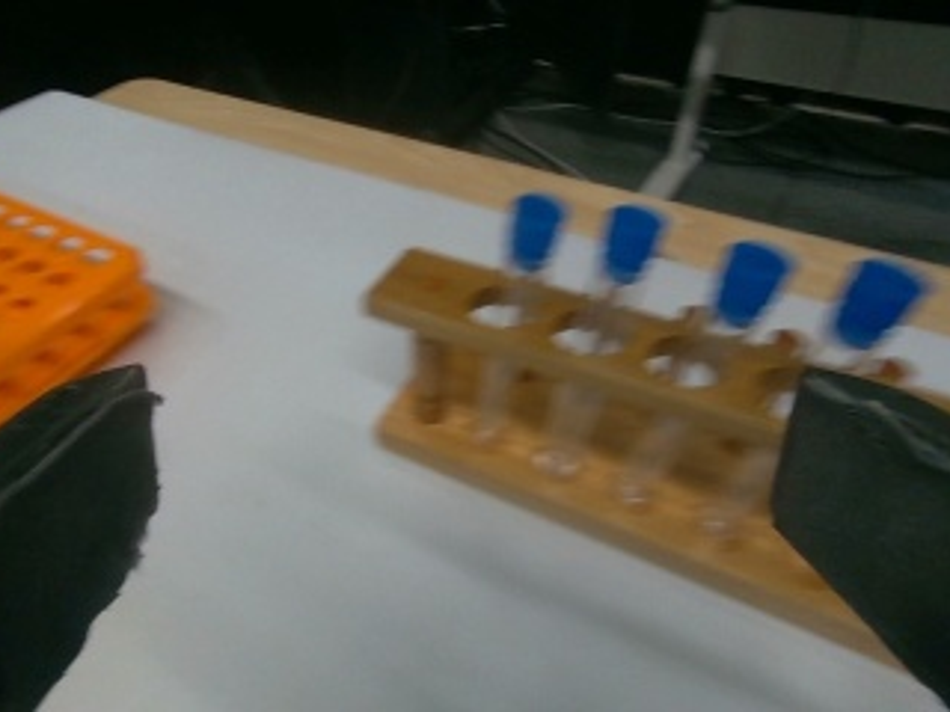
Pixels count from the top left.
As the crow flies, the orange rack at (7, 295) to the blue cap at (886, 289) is 33.0 centimeters.
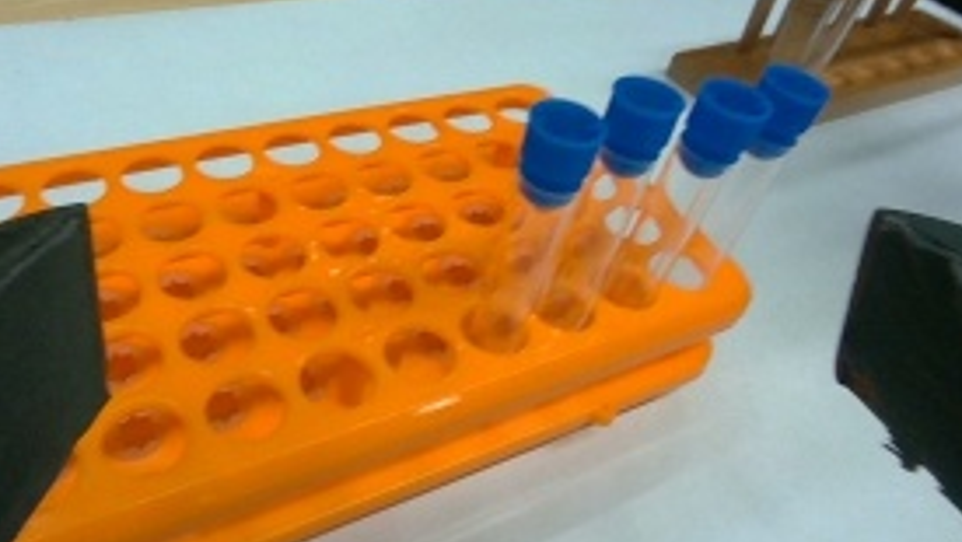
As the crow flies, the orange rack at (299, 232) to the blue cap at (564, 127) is 9.0 centimeters.
